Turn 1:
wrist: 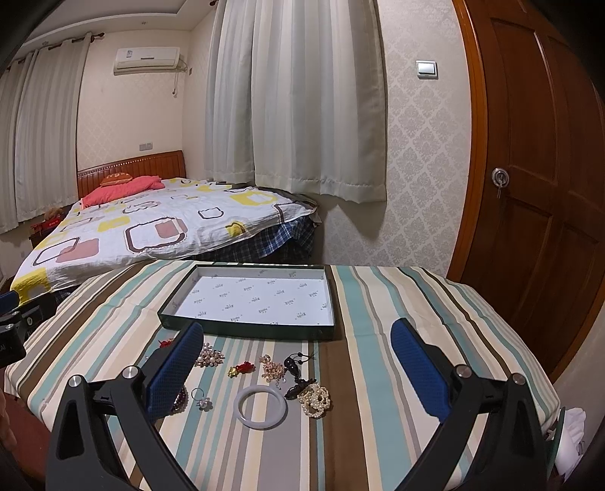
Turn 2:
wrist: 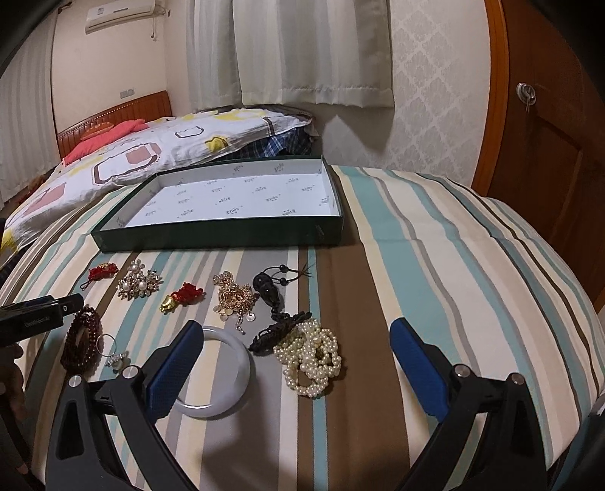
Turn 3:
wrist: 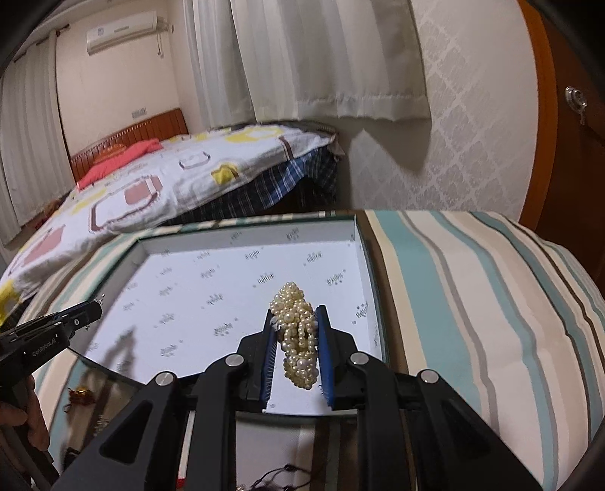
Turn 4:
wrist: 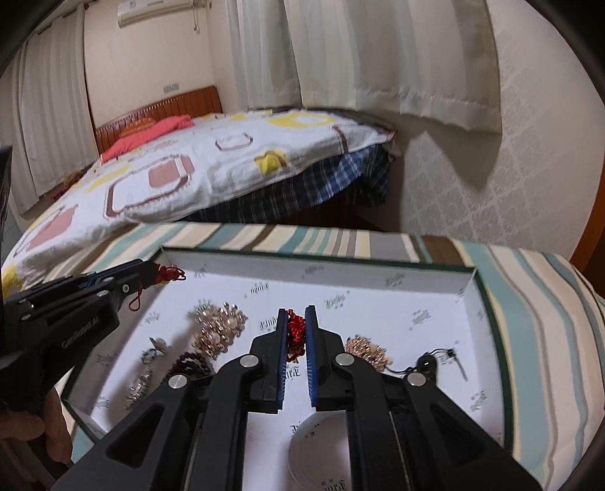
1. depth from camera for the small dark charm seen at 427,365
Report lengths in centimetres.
Roughly 13 centimetres.
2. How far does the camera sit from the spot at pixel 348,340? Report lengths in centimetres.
Roughly 17 centimetres.
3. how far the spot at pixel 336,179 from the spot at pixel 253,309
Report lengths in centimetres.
Roughly 55 centimetres.
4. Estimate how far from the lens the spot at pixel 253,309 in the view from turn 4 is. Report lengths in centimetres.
Roughly 20 centimetres.
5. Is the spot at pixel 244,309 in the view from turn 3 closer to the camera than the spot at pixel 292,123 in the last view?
Yep.
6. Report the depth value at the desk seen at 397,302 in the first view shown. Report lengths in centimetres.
Roughly 48 centimetres.
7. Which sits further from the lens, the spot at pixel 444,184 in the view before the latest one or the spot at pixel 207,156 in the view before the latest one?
The spot at pixel 207,156 in the view before the latest one.
